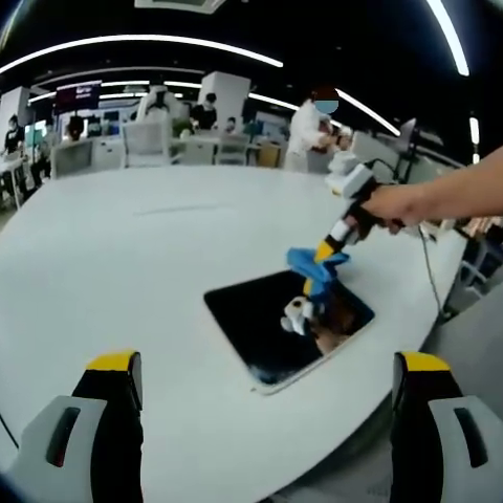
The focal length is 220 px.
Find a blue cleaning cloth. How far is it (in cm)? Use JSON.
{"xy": [302, 262], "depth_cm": 39.6}
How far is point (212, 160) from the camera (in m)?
3.074
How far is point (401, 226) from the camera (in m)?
0.318
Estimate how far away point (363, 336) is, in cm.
28.5
